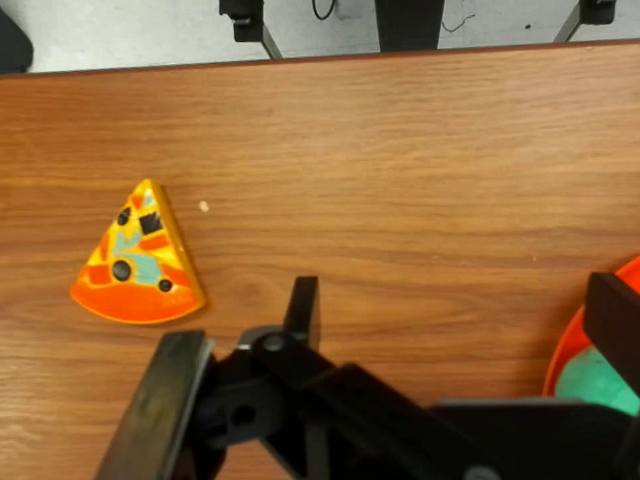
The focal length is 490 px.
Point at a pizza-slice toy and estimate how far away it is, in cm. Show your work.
Pixel: (137, 285)
Edge pixels: (75, 282), (181, 241)
Span in the image = √((181 - 75)² + (282 - 241)²) = 114 px
Actual span ≈ 5.5 cm
Distance = focal length × actual span / span in the image = 490 × 5.5 / 114 = 23.6 cm
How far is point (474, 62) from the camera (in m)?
0.251
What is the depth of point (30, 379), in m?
0.260
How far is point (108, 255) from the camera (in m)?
0.242
